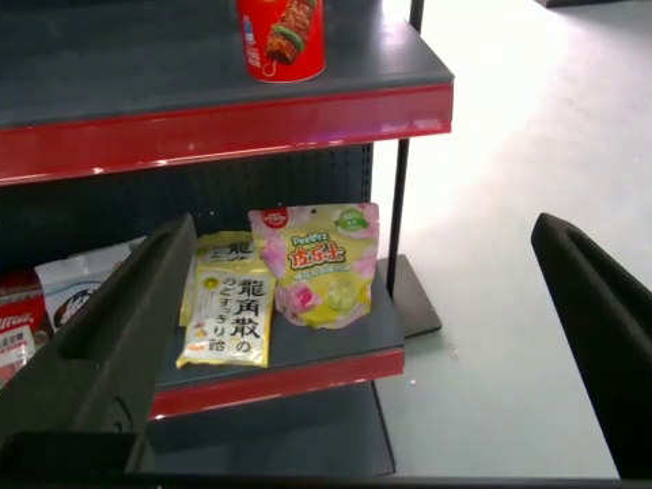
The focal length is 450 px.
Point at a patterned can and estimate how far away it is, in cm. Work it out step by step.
Location: (281, 22)
Endpoints: (243, 41), (323, 41)
Apparent size = 323 - 243 = 80 px
Actual size ≈ 6.3 cm
Depth = focal length · actual size / apparent size = 450 · 6.3 / 80 = 35.4 cm
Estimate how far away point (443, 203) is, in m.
1.789
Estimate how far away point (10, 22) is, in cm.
49.8
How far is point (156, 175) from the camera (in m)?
0.735
